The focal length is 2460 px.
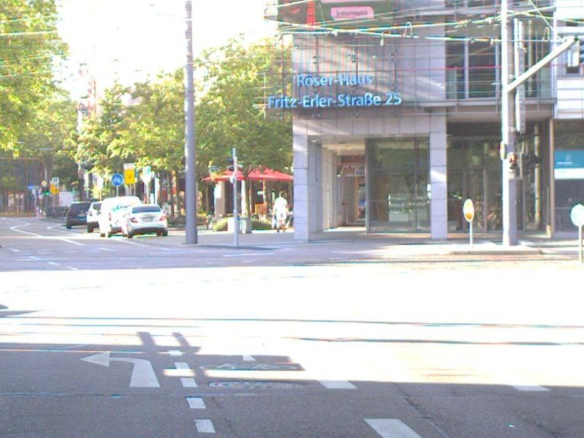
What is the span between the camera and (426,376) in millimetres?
21510

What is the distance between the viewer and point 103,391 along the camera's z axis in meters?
19.4

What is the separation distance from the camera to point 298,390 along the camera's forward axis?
19.6m

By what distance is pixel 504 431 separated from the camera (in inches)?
643

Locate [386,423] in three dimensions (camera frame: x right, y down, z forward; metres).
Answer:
(0.64, 1.39, 16.86)

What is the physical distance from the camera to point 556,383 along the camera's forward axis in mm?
20687

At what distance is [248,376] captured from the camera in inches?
838

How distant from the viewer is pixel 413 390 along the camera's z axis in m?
20.1

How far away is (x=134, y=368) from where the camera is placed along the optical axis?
22015mm

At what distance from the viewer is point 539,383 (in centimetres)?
2073
